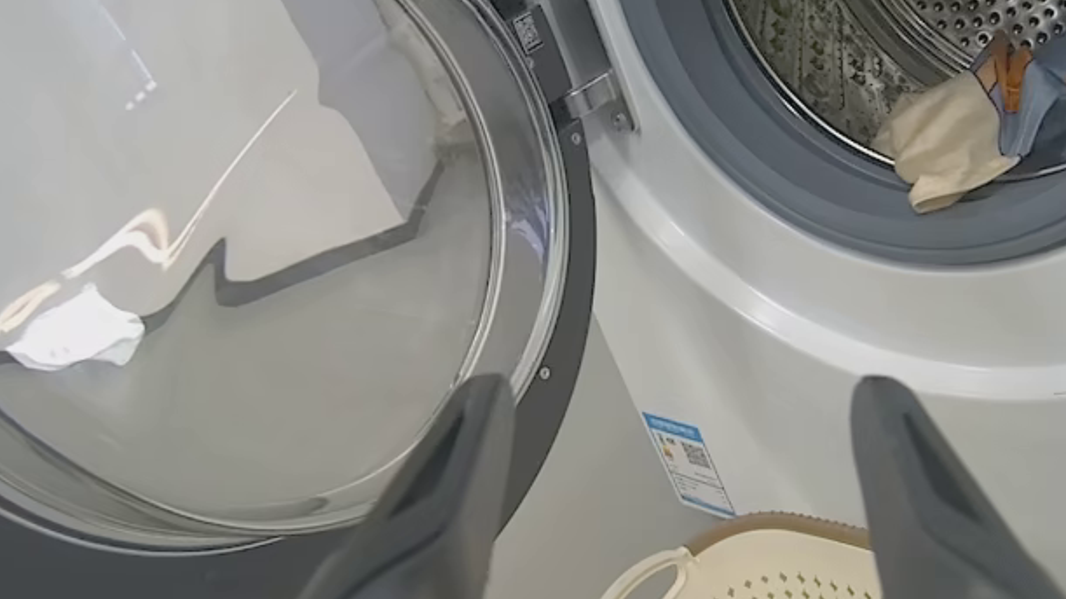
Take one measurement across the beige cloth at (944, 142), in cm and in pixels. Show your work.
Physical size ≈ 6.5 cm
Opposite edges: (897, 170), (996, 112)
Size in the image = √((996 - 897)² + (170 - 112)²) = 115 px
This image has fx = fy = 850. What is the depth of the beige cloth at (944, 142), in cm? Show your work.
Distance = focal length · physical size / size in the image = 850 · 6.5 / 115 = 48.0 cm
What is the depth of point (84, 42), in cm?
33.0
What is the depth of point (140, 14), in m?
0.342
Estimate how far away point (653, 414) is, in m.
0.678
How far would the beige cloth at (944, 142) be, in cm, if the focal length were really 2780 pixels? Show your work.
Distance = focal length · physical size / size in the image = 2780 · 6.5 / 115 = 157.1 cm
